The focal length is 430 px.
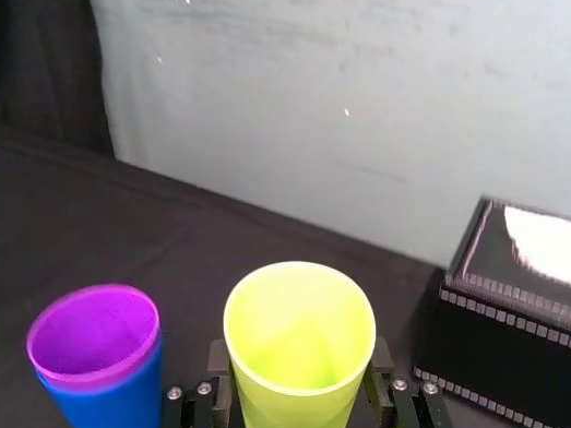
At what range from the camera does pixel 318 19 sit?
641 millimetres

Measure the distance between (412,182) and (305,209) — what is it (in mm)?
214

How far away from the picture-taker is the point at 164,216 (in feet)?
1.586

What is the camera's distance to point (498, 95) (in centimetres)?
56.4

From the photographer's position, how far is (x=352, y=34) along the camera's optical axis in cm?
62.6

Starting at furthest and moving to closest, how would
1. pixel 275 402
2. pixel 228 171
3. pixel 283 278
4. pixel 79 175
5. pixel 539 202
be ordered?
1. pixel 228 171
2. pixel 539 202
3. pixel 79 175
4. pixel 283 278
5. pixel 275 402

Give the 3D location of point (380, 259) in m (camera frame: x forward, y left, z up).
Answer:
(0.431, -0.094, -0.045)

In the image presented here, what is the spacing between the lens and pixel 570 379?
24.5 cm

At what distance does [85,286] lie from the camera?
378 mm

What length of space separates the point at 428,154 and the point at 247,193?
371mm

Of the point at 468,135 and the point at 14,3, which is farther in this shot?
the point at 14,3

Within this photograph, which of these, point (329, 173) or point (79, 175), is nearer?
point (79, 175)

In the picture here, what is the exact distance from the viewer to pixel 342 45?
0.640 meters

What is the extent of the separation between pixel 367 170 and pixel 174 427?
611mm

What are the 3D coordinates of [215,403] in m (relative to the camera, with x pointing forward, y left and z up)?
(0.151, 0.025, -0.068)

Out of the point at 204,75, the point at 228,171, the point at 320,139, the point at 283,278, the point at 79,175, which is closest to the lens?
the point at 283,278

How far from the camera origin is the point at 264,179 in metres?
0.829

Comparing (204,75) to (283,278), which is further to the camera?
(204,75)

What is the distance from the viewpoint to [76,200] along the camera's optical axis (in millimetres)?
503

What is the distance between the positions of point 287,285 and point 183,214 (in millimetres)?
331

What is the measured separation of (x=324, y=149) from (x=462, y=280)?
49.5cm

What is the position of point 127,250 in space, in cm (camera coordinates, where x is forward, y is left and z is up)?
(42.6, 16.0, -3.7)

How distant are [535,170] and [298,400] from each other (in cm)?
56.0
